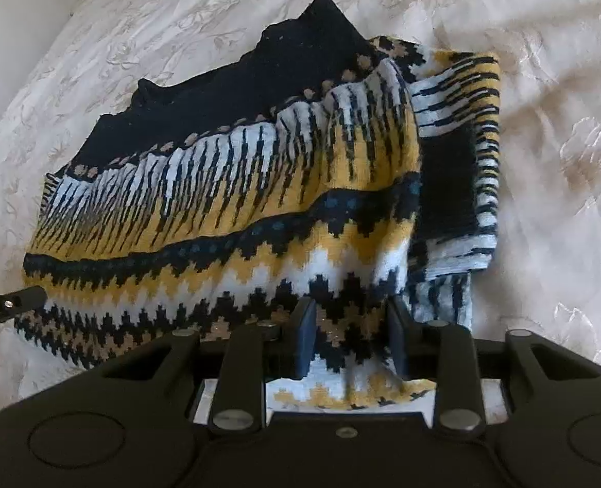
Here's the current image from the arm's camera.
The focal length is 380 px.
[INFO] real distance the point at (230, 264) to the point at (364, 199): 8.3 cm
[INFO] range the point at (536, 164) to the point at (570, 119): 3.9 cm
[INFO] range the point at (324, 140) to the point at (571, 79): 16.0 cm
[INFO] closest between the point at (136, 77) and the point at (230, 264): the point at (230, 264)
[INFO] the point at (364, 199) camera range: 18.7 cm
